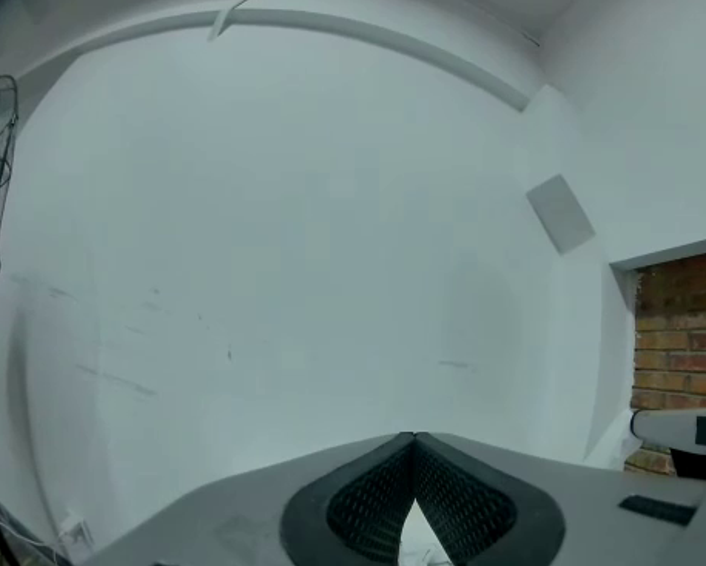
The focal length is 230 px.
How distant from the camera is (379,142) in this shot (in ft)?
1.860

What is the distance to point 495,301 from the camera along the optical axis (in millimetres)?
511

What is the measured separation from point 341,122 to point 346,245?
34.5 cm

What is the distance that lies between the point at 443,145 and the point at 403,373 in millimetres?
621

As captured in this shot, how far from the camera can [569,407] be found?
0.386 m

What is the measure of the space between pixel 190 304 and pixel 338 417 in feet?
1.200

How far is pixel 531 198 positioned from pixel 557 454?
0.779 meters

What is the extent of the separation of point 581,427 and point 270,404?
741mm

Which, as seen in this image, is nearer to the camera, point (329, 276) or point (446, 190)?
point (329, 276)

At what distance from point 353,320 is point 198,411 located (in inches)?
14.23

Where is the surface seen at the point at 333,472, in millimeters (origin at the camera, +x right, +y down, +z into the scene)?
(-9, 60, 62)

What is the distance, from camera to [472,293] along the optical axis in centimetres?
50.7

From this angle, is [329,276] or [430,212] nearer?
[329,276]

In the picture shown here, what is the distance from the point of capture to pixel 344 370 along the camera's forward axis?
44.0cm

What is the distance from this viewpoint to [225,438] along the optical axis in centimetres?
38.5

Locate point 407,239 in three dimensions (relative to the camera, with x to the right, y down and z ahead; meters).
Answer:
(0.120, -0.099, 0.516)

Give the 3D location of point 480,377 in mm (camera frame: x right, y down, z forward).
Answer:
(295, 220, 463)

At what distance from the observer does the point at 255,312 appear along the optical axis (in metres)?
0.448

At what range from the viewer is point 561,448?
1.171 feet

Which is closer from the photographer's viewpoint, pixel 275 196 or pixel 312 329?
pixel 312 329

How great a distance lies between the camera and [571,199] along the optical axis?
47.4 cm
